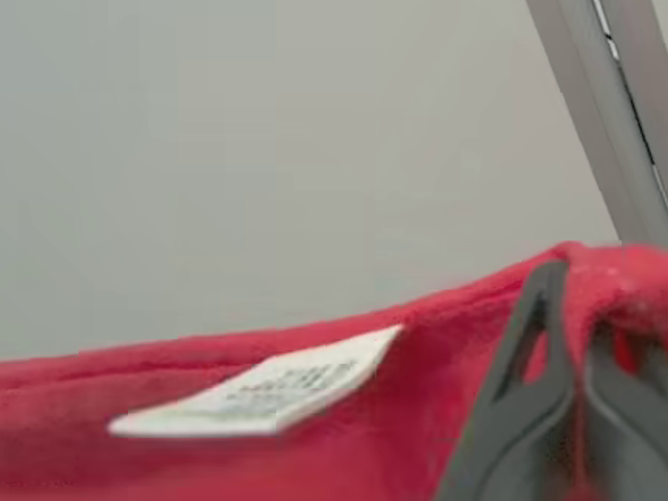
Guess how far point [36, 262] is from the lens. 842 millimetres
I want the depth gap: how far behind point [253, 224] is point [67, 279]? 166 millimetres
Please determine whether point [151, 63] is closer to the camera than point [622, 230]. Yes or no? no
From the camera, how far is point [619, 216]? 488 millimetres
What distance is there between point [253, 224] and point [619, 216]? 308 millimetres
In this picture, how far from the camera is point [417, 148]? 547 millimetres
